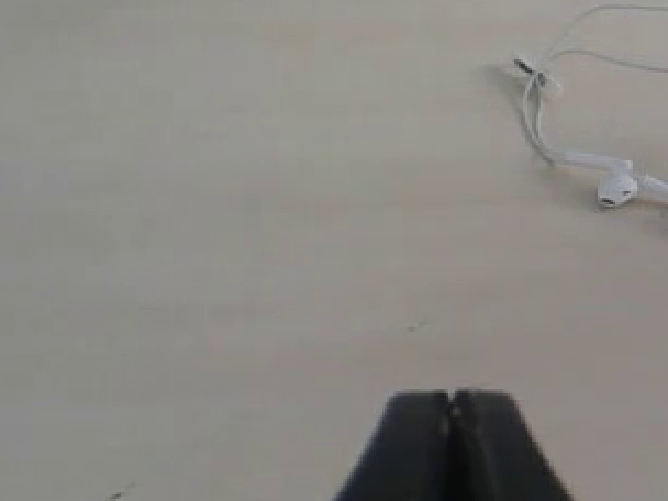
Q: Which has the larger distance to the camera, the spot at pixel [473, 146] or the spot at pixel [655, 262]?
A. the spot at pixel [655, 262]
B. the spot at pixel [473, 146]
A: B
Q: At what distance from the camera does the spot at pixel [655, 121] appear?
A. 473 mm
B. 148 mm
C. 321 mm
D. 218 mm
A: A
Q: farther from camera: the spot at pixel [436, 427] than the spot at pixel [418, 328]?
A. Yes
B. No
A: B
Q: Less than 300 mm between the lens and the spot at pixel [616, 139]?
A. No
B. Yes
A: A
Q: Camera-to-spot at pixel [535, 231] range?
A. 420 mm
B. 860 mm
A: A
Q: Can you estimate how far the spot at pixel [418, 328] is from the spot at pixel [436, 427]?
A. 107 mm
B. 173 mm
C. 453 mm
D. 280 mm
A: D
